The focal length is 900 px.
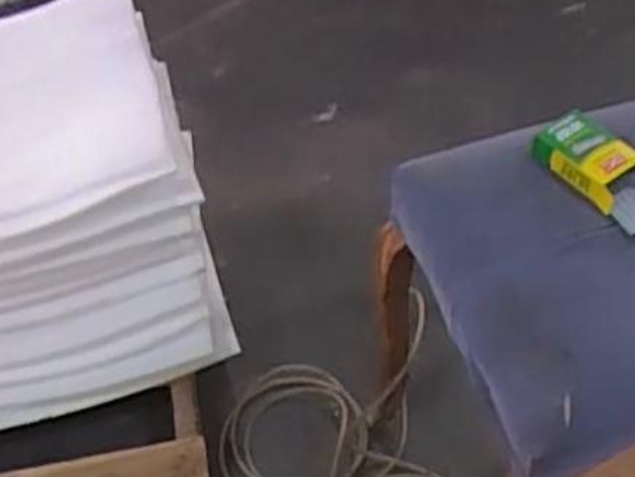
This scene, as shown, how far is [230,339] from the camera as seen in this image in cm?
163.0

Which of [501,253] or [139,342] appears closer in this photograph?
[501,253]

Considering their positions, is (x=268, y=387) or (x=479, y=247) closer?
(x=479, y=247)

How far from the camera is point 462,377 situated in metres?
1.805

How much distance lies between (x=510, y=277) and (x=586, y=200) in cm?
14.1

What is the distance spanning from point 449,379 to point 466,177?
80.1cm

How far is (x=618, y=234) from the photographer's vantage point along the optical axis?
103.7cm

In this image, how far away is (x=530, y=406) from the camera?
962 millimetres

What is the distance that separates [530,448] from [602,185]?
0.322 metres

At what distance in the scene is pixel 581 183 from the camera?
3.503ft

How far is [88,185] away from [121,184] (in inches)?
2.10

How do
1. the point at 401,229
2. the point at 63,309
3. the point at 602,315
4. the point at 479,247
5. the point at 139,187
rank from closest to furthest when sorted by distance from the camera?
the point at 602,315
the point at 479,247
the point at 401,229
the point at 139,187
the point at 63,309

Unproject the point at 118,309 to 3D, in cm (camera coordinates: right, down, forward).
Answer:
(-34.2, 12.3, 154.8)

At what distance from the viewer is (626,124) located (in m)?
1.251

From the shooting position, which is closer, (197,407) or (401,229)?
(401,229)

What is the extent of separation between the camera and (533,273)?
1.014 meters

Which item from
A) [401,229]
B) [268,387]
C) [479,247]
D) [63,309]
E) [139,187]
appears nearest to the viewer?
[479,247]

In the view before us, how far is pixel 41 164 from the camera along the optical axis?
1.435 m

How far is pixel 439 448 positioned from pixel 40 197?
1034 mm

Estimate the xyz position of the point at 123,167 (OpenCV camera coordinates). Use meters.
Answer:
(-0.296, -0.108, 1.380)

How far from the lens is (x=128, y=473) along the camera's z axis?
5.127 feet

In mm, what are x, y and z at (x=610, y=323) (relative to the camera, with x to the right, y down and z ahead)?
(316, 91, 967)

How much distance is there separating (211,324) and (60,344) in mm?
264
